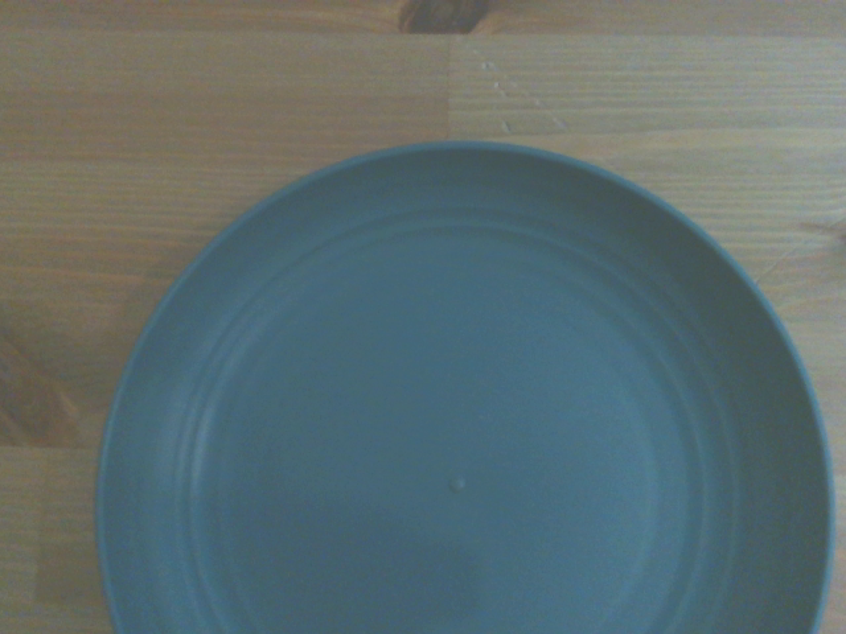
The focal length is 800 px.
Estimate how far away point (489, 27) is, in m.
0.274
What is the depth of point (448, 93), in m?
0.270
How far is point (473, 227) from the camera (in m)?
0.251
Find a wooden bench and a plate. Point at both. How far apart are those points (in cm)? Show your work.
Wooden bench: pixel (198, 118), depth ≈ 27.1 cm
Plate: pixel (463, 408), depth ≈ 24.7 cm
Difference in the image plane ≈ 12.9 cm
Depth difference = 27.1 − 24.7 = 2.4 cm
Total distance = √(difference in the image plane² + depth difference²) = √(12.9² + 2.4²) = 13.1 cm
